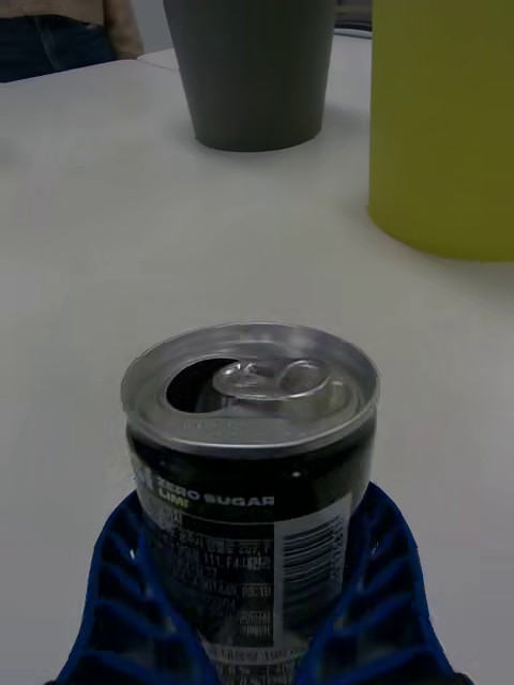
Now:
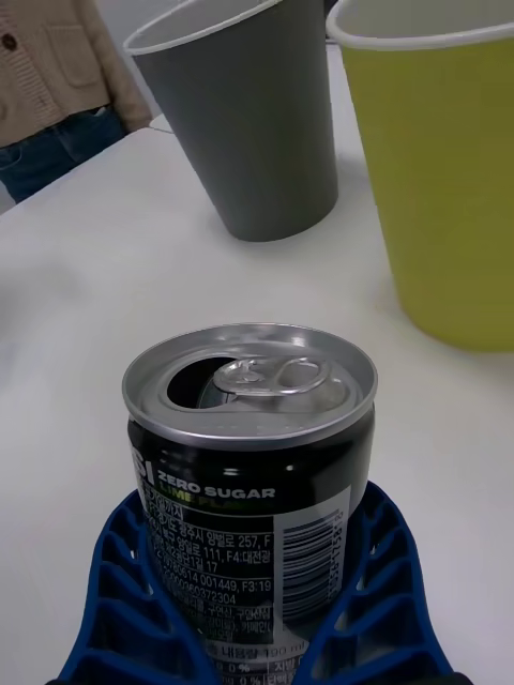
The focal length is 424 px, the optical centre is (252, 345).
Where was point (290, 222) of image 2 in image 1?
[274, 134]
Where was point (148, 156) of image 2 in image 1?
[134, 76]
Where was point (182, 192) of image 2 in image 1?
[162, 106]
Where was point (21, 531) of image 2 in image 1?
out of view
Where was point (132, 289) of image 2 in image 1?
[81, 166]
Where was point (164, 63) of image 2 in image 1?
out of view
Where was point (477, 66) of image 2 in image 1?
out of view
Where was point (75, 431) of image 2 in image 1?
out of view
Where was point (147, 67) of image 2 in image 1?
out of view
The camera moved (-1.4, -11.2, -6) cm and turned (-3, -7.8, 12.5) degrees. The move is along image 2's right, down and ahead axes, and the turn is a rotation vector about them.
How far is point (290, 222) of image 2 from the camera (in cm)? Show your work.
Same point in image 1: (274, 134)
Lens distortion: small
Corrected for the turn = (274, 134) rotated by (3, 7.8, -12.5) degrees = (283, 97)
Parallax in y = 97 - 222 = -125 px
Pixels from centre = 97 - 345 = -248 px
Depth = (focal length * move down - pixels from centre * move ahead) / parallax = (424 * (-11.2) - (-248) * (-6)) / (-125) = (-4748.8 - 1488) / (-125) = -6236.8 / (-125) = 49.9 cm
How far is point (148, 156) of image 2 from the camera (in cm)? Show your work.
Same point in image 1: (134, 76)
Lens distortion: small
Corrected for the turn = (134, 76) rotated by (3, 7.8, -12.5) degrees = (134, 81)
Parallax in y = 81 - 156 = -75 px
Pixels from centre = 81 - 345 = -264 px
Depth = (focal length * move down - pixels from centre * move ahead) / parallax = (424 * (-11.2) - (-264) * (-6)) / (-75) = (-4748.8 - 1584) / (-75) = -6332.8 / (-75) = 84.4 cm
